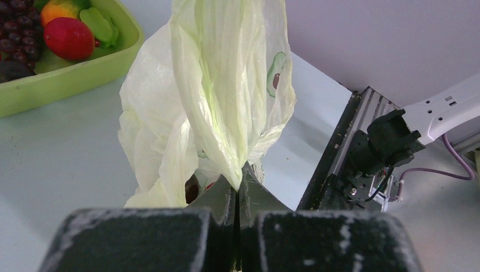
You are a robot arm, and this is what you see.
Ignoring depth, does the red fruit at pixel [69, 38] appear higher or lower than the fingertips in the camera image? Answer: higher
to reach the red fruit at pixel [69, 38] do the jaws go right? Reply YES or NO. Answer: NO
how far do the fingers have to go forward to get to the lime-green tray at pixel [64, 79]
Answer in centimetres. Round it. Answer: 22
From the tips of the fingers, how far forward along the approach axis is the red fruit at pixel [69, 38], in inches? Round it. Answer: 12
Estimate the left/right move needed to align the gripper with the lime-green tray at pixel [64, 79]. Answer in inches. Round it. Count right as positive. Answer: -11
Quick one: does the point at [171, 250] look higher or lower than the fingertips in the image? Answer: lower
